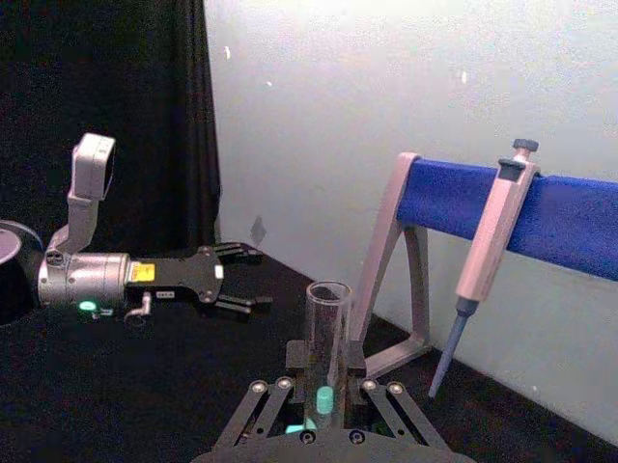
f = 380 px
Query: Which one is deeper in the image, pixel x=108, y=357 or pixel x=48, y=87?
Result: pixel x=48, y=87
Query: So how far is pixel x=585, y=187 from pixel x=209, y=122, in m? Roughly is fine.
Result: 0.89 m
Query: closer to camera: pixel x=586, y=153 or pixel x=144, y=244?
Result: pixel x=586, y=153
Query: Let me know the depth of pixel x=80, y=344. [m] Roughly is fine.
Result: 0.51 m
